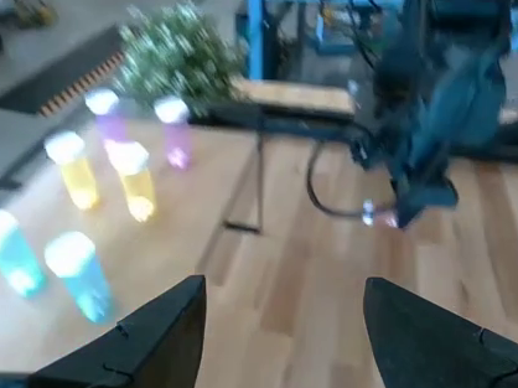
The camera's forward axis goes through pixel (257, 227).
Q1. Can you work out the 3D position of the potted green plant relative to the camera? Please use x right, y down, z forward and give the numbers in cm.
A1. (-9.7, -21.0, 51.7)

